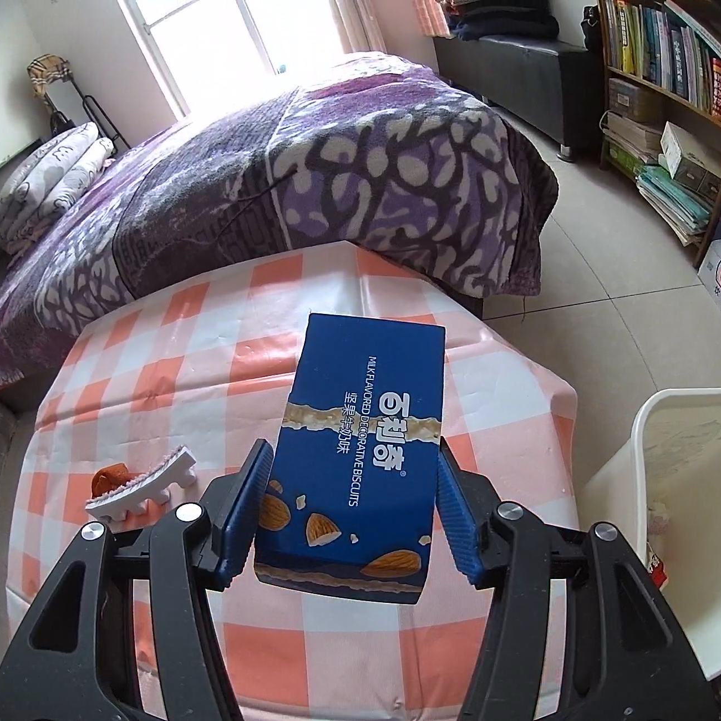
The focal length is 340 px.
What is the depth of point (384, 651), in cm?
13.5
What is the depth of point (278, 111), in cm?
47.6
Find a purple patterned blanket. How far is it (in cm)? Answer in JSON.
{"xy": [377, 156], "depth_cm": 31.1}
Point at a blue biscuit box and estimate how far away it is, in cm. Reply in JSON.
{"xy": [350, 491], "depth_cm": 9.9}
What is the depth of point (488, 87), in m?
1.027
